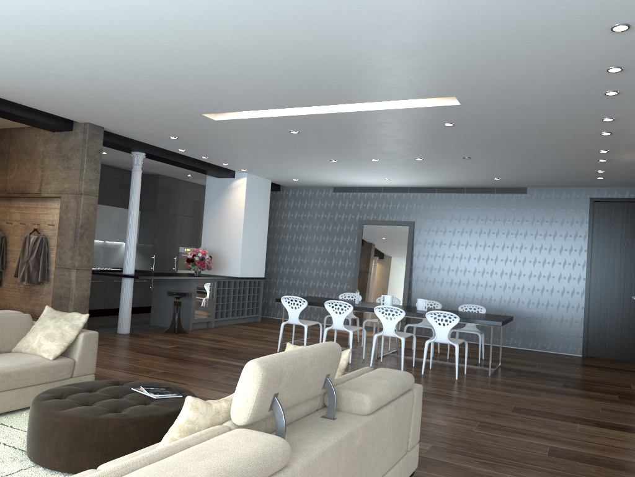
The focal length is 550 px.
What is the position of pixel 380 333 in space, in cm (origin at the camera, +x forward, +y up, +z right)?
(731, -127, 84)

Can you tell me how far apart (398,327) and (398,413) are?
5.75 m

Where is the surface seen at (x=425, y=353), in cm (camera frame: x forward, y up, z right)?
(704, -147, 139)

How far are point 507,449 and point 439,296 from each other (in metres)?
6.69

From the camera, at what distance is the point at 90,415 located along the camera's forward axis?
321 centimetres

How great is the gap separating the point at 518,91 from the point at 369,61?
1480 millimetres

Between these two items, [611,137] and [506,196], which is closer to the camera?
[611,137]

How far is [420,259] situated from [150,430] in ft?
27.6

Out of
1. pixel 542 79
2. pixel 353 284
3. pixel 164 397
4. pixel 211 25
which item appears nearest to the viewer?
pixel 164 397

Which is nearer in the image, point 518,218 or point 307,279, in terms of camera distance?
point 518,218

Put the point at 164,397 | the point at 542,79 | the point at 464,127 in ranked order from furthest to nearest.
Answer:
1. the point at 464,127
2. the point at 542,79
3. the point at 164,397

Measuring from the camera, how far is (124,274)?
336 inches

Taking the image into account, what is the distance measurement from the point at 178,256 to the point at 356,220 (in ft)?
13.7

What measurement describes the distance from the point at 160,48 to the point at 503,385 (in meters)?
5.34

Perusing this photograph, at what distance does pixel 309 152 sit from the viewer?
27.6 ft

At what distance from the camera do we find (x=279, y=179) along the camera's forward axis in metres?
11.5

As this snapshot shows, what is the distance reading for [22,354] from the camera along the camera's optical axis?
15.2 feet

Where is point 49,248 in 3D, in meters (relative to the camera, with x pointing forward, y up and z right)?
(7.72, -0.14, -3.77)

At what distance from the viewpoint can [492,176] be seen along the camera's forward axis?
9.42 meters

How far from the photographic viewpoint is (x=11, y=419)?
4.09 meters

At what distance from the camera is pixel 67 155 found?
7.53m

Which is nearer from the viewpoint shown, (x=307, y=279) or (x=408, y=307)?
(x=408, y=307)

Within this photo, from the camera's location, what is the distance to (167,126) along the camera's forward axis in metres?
7.30
